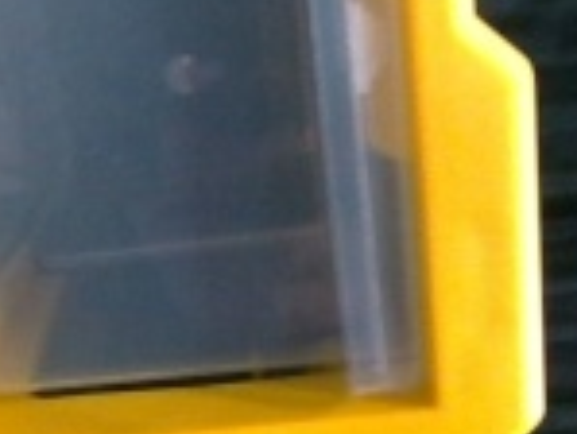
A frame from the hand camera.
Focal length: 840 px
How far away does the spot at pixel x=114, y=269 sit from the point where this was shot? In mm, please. I'd say 142 mm.
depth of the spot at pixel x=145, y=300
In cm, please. The camera is 14.4 cm from the spot at pixel x=145, y=300.
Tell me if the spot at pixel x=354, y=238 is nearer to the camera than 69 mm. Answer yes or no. no
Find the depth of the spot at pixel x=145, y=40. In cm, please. It's roughly 13.0 cm from the lens.
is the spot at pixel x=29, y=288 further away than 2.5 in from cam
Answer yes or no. yes
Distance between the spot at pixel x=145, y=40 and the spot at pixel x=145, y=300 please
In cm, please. approx 4.5 cm
